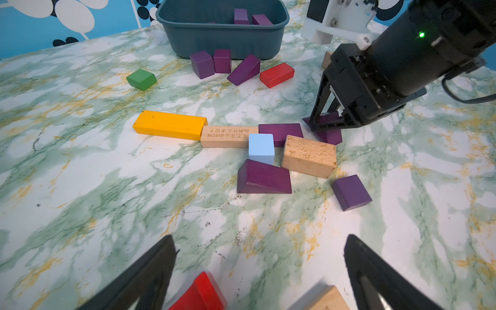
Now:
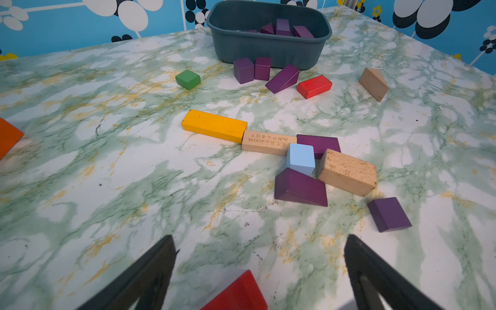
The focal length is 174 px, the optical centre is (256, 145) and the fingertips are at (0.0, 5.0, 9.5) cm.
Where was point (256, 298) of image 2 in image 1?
[210, 300]
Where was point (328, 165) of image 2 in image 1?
[288, 151]
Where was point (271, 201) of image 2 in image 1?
[234, 196]
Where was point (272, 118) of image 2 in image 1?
[234, 111]
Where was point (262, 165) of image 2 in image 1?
[224, 160]
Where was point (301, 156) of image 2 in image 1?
[260, 145]
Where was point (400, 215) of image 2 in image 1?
[362, 191]
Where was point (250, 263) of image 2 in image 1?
[212, 264]
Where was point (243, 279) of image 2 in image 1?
[197, 282]
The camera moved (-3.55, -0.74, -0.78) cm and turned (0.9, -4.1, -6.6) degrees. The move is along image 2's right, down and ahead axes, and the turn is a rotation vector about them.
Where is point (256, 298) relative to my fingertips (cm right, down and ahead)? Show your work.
In image 1: (210, 300)
Lens distortion: small
Without the rotation = (210, 300) rotated by (-0.9, 4.1, 6.6) degrees = (205, 296)
Parallax in x = 205 - 256 = -51 px
Pixels from centre = 205 - 256 = -51 px
Depth = (focal length * move right - pixels from centre * move ahead) / parallax = (174 * (-3.55) - (-51) * (-0.78)) / (-51) = (-617.7 - 39.78) / (-51) = -657.48 / (-51) = 12.9 cm
Right of the camera ≈ 0.0 cm
Down from the camera ≈ 10.7 cm
From the fingertips = (right, down, depth) - fingertips = (0.0, 10.7, 12.9) - (0.0, 5.0, 9.5) = (0.0, 5.7, 3.4) cm
Between the fingers? no
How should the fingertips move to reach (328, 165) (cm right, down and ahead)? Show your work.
In image 1: (288, 151)
Lens distortion: small
Without the rotation = (288, 151) rotated by (-0.9, 4.1, 6.6) degrees = (300, 158)
Parallax in x = 300 - 328 = -28 px
Pixels from centre = 300 - 256 = 44 px
Depth = (focal length * move right - pixels from centre * move ahead) / parallax = (174 * (-3.55) - 44 * (-0.78)) / (-28) = (-617.7 - (-34.32)) / (-28) = -583.38 / (-28) = 20.8 cm
Right of the camera = (x - centre x) * depth / focal length = (328 - 256) * 20.8 / 174 = 8.6 cm
Down from the camera = (y - centre y) * depth / focal length = (165 - 145) * 20.8 / 174 = 2.4 cm
From the fingertips = (right, down, depth) - fingertips = (8.6, 2.4, 20.8) - (0.0, 5.0, 9.5) = (8.6, -2.6, 11.3) cm
Between the fingers? no
